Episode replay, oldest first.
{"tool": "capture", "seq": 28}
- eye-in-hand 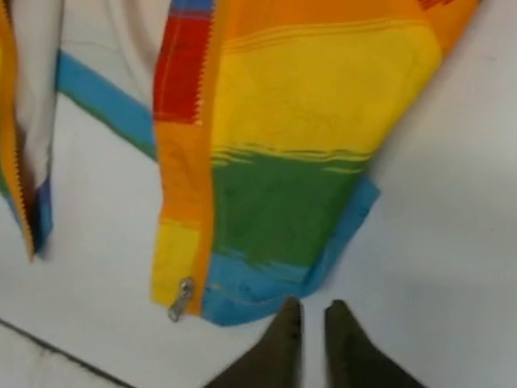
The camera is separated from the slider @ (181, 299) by 31.3 cm.
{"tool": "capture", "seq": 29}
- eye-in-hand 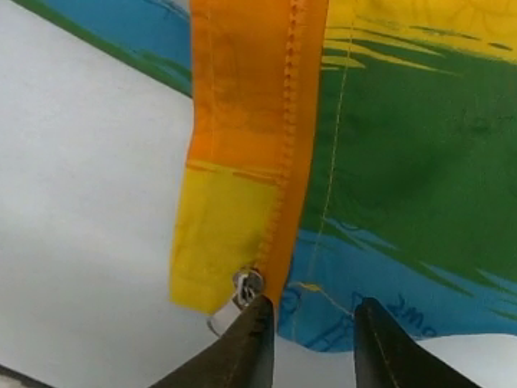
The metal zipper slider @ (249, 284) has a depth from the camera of 17.3 cm.
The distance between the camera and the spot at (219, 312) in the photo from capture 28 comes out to 29.6 cm.
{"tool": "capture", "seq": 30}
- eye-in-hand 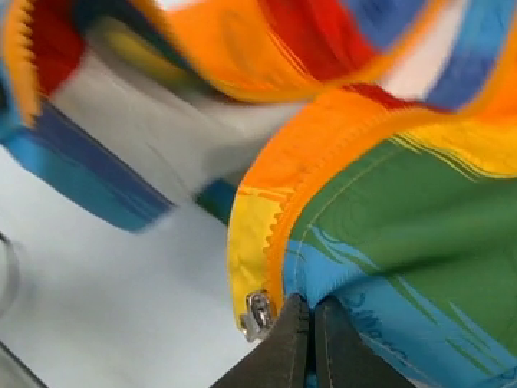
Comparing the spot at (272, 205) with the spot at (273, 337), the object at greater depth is the spot at (272, 205).
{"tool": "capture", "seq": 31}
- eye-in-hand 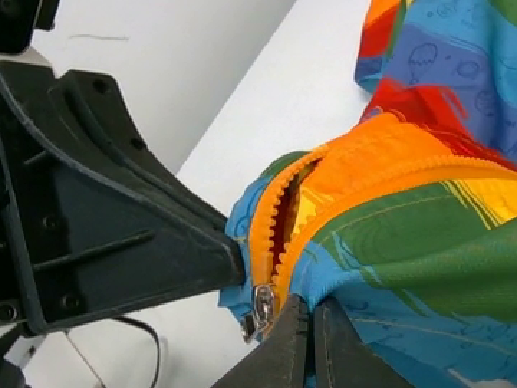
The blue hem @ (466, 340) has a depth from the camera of 15.8 cm.
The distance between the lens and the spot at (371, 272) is 14.0 cm.
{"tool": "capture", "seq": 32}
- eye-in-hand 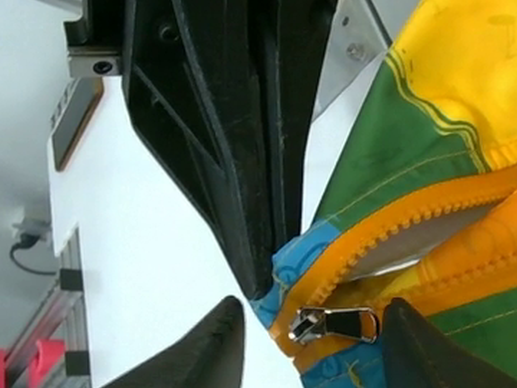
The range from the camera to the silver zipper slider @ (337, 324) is 14.1 cm.
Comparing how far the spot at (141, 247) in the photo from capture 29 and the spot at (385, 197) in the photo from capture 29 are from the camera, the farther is the spot at (141, 247) in the photo from capture 29.
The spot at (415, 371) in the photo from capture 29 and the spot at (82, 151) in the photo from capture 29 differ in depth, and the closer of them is the spot at (415, 371) in the photo from capture 29.
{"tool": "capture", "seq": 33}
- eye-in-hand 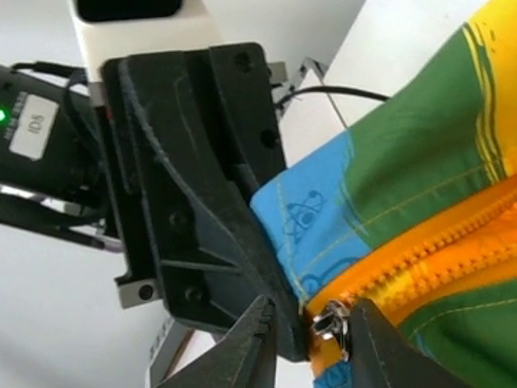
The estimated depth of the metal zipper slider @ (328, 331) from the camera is 16.3 cm.
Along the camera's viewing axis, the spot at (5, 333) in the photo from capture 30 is 43.8 cm out.
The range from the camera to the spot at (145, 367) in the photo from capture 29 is 19.9 cm.
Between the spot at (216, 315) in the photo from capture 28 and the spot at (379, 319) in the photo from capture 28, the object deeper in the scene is the spot at (216, 315) in the photo from capture 28.
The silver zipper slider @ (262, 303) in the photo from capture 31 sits 17.1 cm from the camera.
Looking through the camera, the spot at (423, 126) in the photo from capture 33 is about 15.9 cm away.
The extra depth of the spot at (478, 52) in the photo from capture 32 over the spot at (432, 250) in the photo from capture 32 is 2.9 cm.
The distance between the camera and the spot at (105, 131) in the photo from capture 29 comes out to 18.4 cm.
